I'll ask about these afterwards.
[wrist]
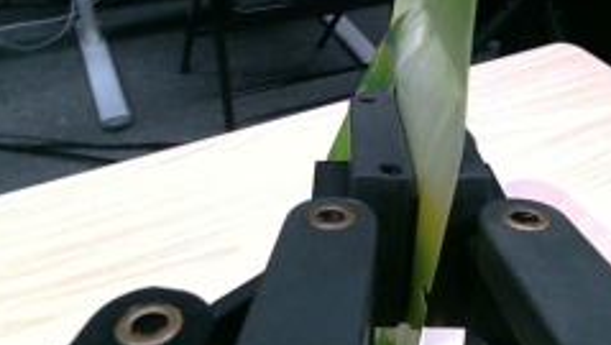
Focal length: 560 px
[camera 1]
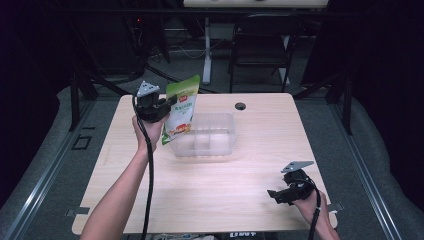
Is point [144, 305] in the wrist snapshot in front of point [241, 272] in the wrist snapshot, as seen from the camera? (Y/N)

Y

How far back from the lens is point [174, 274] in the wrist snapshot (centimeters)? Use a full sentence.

Point [174, 274] in the wrist snapshot sits 37.2 cm from the camera.

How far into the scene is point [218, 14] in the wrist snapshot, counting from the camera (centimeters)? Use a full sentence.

Point [218, 14] in the wrist snapshot is at a depth of 118.4 cm.

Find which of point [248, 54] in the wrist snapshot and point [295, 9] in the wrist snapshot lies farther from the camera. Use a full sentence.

Of point [248, 54] in the wrist snapshot and point [295, 9] in the wrist snapshot, the more remote from the camera is point [248, 54] in the wrist snapshot.

